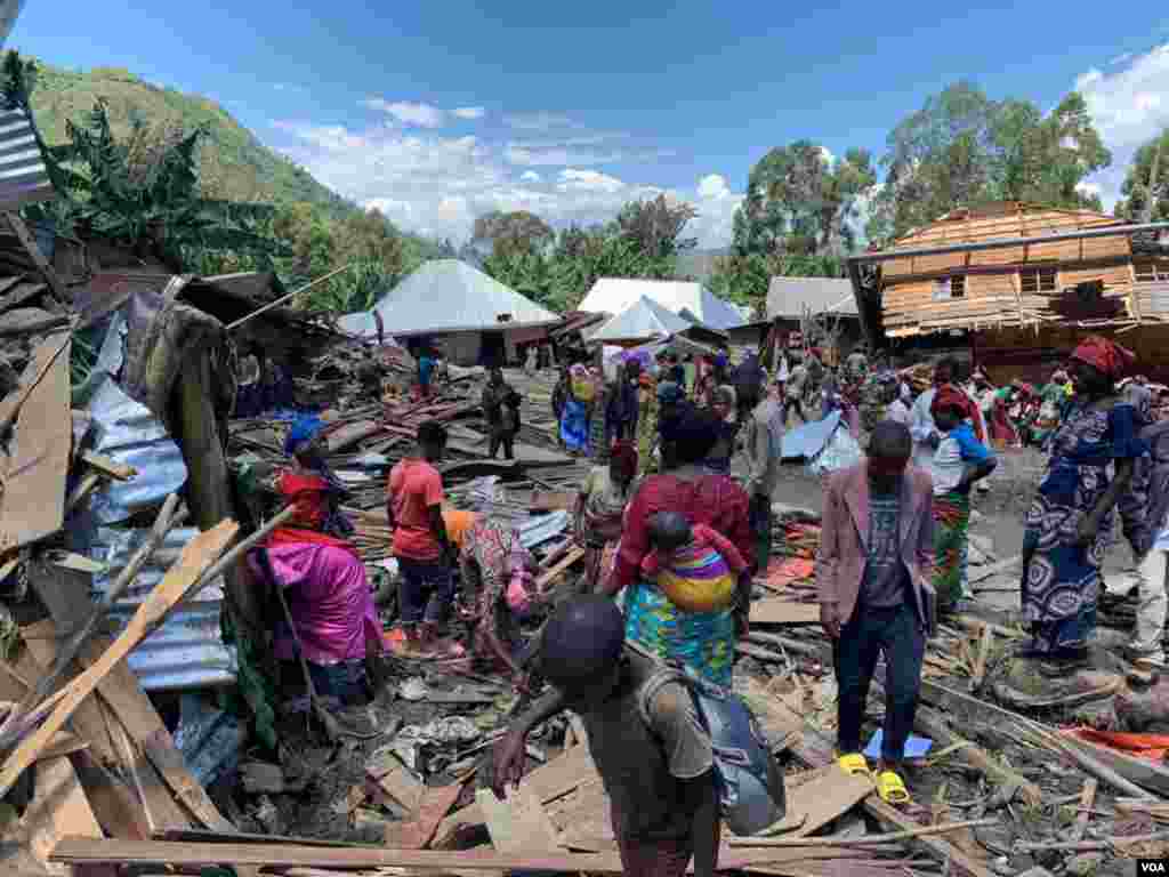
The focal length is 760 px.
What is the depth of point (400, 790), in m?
3.814
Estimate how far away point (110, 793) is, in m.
2.648
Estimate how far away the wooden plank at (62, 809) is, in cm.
248.6
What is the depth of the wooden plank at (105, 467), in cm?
323.2
